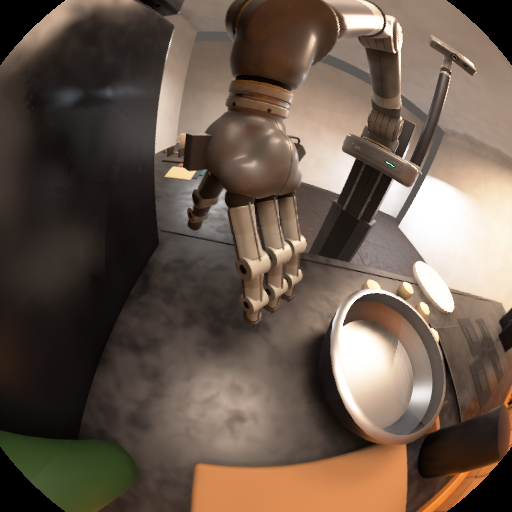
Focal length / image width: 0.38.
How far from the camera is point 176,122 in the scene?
2.685 m

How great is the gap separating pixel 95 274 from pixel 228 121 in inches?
9.48

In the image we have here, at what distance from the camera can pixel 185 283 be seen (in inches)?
13.91

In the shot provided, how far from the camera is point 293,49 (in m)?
0.083

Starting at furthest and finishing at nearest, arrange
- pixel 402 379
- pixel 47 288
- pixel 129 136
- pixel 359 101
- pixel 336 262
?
pixel 359 101
pixel 336 262
pixel 402 379
pixel 129 136
pixel 47 288

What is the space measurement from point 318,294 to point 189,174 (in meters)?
0.681

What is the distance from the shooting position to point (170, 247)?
1.360 feet

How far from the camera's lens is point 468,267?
1.847m

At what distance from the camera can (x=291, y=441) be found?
0.590ft

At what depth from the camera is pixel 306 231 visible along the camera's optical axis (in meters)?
2.440

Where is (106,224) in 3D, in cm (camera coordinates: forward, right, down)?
(20.1, -20.0, -4.2)

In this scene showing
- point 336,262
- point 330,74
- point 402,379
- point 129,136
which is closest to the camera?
point 129,136

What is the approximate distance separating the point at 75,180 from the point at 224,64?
443.9cm

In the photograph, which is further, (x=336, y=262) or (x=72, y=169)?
(x=336, y=262)

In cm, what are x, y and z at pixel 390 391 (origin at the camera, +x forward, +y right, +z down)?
(23.8, 25.7, 25.9)

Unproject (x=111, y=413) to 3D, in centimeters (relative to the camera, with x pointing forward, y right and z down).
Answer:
(14.6, -20.0, 21.7)

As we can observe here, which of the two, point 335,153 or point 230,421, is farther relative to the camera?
point 335,153

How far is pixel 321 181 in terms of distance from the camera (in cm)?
412.2

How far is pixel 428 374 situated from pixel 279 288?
409 millimetres

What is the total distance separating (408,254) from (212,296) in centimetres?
395.5

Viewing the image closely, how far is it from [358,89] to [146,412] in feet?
16.382

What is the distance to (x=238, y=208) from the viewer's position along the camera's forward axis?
0.493 ft

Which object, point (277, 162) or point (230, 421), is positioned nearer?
point (277, 162)
